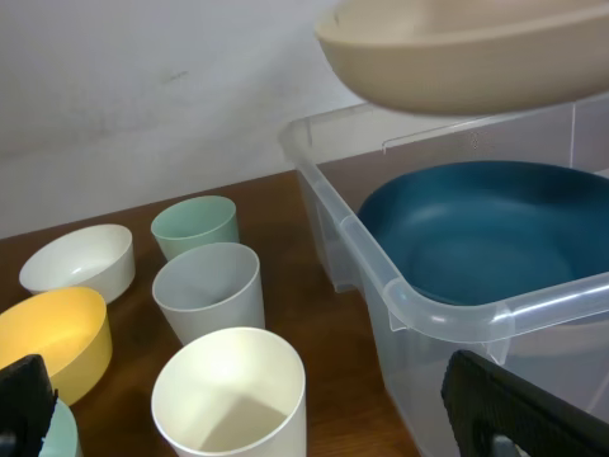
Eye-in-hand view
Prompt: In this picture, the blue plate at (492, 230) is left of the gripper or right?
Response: right

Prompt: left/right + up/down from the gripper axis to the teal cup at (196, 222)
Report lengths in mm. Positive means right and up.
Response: [-55, -98]

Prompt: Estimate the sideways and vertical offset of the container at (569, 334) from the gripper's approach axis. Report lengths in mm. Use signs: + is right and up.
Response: [125, -35]

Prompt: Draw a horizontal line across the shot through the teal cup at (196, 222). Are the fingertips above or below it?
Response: below

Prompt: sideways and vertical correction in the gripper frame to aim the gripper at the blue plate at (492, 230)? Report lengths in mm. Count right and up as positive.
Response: [210, -86]

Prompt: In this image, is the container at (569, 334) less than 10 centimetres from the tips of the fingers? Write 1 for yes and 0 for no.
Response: 0

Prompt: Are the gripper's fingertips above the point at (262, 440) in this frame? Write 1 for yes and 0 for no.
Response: 1

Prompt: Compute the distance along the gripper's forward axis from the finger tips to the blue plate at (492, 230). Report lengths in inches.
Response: 9.9

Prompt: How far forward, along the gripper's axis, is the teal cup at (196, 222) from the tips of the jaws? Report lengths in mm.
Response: 290

